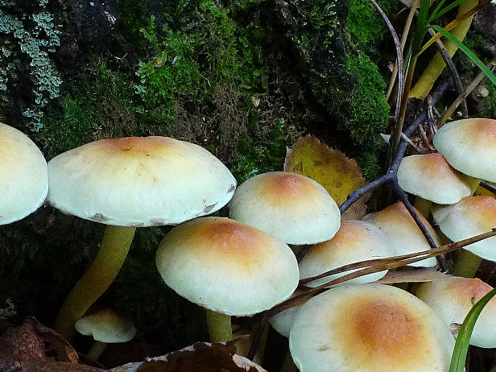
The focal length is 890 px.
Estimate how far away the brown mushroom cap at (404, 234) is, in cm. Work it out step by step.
Opposite edges: (384, 208), (435, 266)
Actual size ≈ 2.7 cm
Apparent size = √((435 − 384)² + (266 − 208)²) = 77 px
Depth = focal length × actual size / apparent size = 890 × 2.7 / 77 = 31.2 cm
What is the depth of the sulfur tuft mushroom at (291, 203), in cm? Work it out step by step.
Opposite edges: (239, 185), (337, 230)
Actual size ≈ 3.4 cm
Apparent size = √((337 − 239)² + (230 − 185)²) = 108 px
Depth = focal length × actual size / apparent size = 890 × 3.4 / 108 = 28.0 cm
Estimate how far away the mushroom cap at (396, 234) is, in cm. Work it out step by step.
Opposite edges: (384, 208), (435, 266)
Actual size ≈ 2.7 cm
Apparent size = √((435 − 384)² + (266 − 208)²) = 77 px
Depth = focal length × actual size / apparent size = 890 × 2.7 / 77 = 31.2 cm
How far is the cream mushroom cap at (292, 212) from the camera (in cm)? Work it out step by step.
Opposite edges: (238, 186), (337, 231)
Actual size ≈ 3.4 cm
Apparent size = √((337 − 238)² + (231 − 186)²) = 109 px
Depth = focal length × actual size / apparent size = 890 × 3.4 / 109 = 27.8 cm
